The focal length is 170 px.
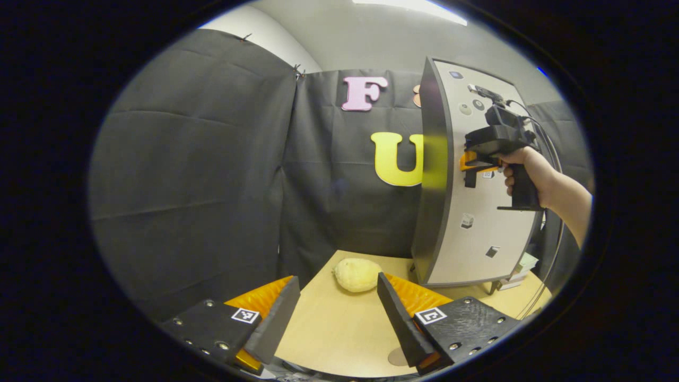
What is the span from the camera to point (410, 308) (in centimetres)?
7.9

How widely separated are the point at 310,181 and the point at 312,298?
0.654 meters

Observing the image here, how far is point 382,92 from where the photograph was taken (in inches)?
33.30

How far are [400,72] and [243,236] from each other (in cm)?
145.7

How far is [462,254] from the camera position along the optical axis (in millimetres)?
359

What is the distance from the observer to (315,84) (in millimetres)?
919

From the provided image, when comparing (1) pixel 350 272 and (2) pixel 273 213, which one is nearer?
(1) pixel 350 272

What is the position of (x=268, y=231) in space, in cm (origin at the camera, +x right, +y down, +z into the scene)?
(-38.0, 22.8, 84.3)

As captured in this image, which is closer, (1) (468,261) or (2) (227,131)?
(1) (468,261)

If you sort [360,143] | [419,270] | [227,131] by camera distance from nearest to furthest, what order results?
[419,270] < [227,131] < [360,143]

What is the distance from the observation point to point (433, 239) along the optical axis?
1.390 feet

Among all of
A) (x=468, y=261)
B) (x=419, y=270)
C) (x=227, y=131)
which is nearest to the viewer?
(x=468, y=261)

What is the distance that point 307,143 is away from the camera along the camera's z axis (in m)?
0.900

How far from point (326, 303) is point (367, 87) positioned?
1279 mm

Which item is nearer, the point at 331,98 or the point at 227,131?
the point at 227,131

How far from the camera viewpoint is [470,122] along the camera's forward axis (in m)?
0.307

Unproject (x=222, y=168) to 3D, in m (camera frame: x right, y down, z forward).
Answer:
(-0.498, -0.124, 0.595)

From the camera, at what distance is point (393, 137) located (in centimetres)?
80.9

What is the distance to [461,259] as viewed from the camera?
36.0 cm

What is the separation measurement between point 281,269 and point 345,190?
0.723m

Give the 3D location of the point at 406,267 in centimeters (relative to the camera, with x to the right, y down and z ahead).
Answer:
(33.3, 41.0, 71.3)

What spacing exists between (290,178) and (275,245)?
0.450 m

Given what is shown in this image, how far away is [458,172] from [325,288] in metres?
0.627
